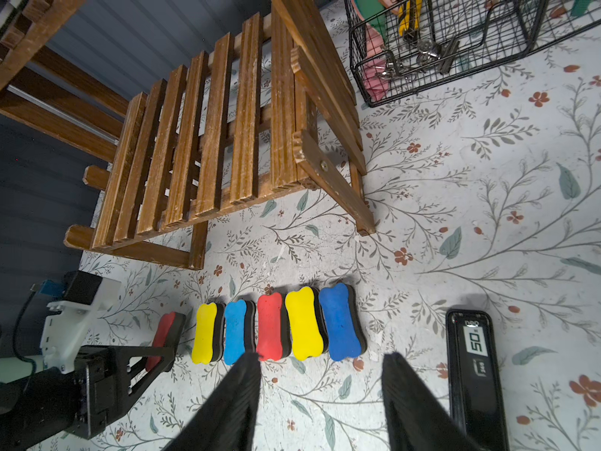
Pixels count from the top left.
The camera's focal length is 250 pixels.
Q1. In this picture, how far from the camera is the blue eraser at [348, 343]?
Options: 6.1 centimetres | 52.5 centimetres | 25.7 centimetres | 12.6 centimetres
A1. 25.7 centimetres

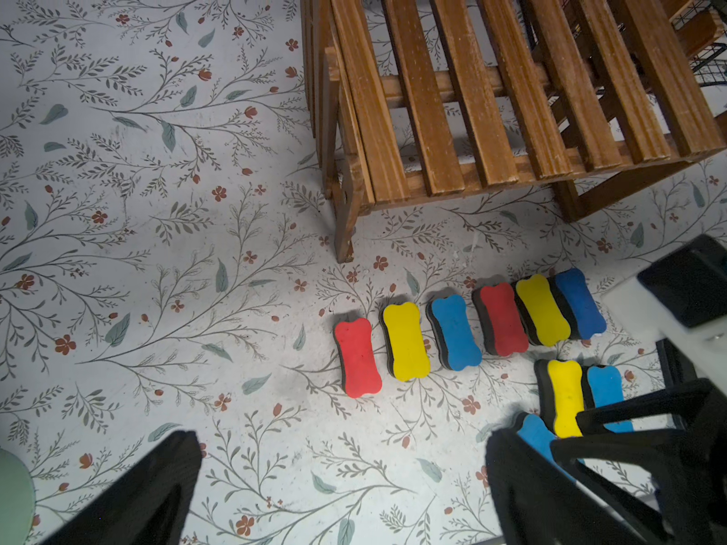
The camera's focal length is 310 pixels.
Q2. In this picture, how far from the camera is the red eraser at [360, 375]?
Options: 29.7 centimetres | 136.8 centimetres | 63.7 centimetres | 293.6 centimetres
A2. 29.7 centimetres

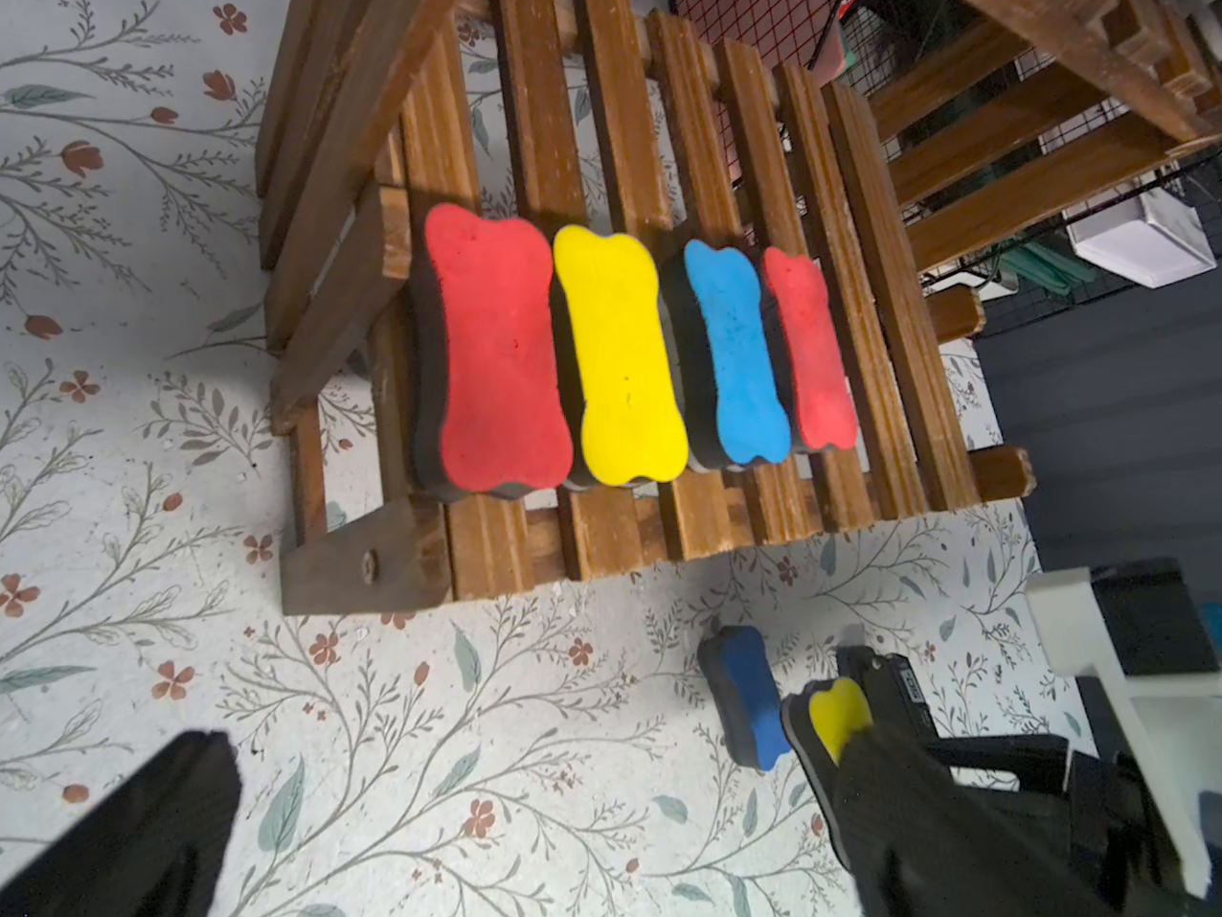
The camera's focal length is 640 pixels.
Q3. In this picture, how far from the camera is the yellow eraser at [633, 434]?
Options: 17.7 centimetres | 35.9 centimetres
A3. 17.7 centimetres

